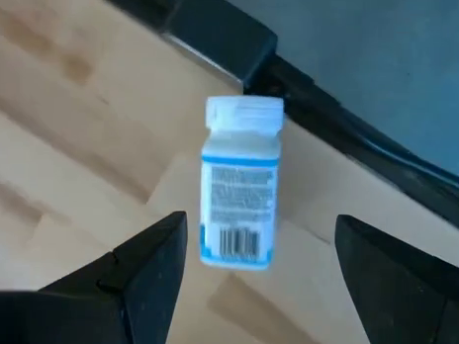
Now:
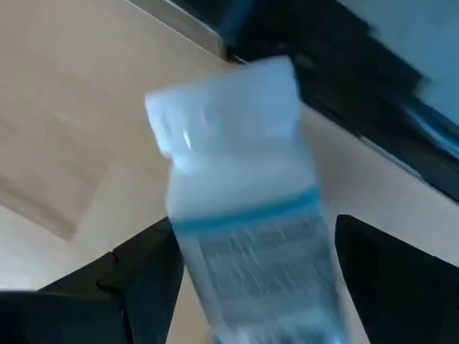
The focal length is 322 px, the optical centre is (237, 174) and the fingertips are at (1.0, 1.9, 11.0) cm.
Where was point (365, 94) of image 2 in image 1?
[330, 119]
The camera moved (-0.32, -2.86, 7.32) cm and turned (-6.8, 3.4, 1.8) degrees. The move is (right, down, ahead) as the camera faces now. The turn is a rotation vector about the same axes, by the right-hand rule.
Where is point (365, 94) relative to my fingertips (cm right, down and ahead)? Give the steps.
In image 1: (330, 119)
Lens distortion: small
Without the rotation = (330, 119) rotated by (6.8, -3.4, -1.8) degrees = (310, 77)
Parallax in x = 310 - 365 = -55 px
Pixels from centre = 310 - 237 = 73 px
Depth = (focal length * move right - pixels from centre * move ahead) / parallax = (322 * (-0.32) - 73 * 7.32) / (-55) = (-103.04 - 534.36) / (-55) = -637.4 / (-55) = 11.6 cm
Right of the camera = (x - centre x) * depth / focal length = (365 - 237) * 11.6 / 322 = 4.6 cm
Down from the camera = (y - centre y) * depth / focal length = (94 - 174) * 11.6 / 322 = -2.9 cm
Offset = (right, down, depth) - fingertips = (4.6, -2.9, 11.6) - (1.0, 1.9, 11.0) = (3.6, -4.8, 0.6) cm
Between the fingers? no
